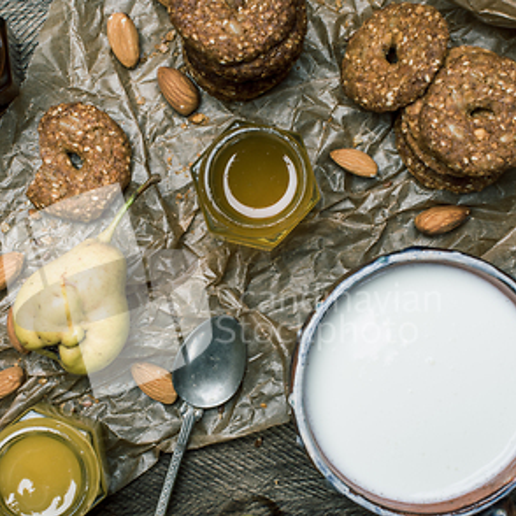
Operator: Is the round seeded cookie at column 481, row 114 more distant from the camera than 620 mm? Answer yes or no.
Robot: no
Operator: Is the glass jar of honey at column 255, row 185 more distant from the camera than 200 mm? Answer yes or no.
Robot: yes
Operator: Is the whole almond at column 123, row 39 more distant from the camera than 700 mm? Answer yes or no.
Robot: no
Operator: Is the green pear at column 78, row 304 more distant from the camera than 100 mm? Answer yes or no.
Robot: yes
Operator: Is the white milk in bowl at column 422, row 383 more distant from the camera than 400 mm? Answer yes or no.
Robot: no
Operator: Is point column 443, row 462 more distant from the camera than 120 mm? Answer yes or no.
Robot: yes
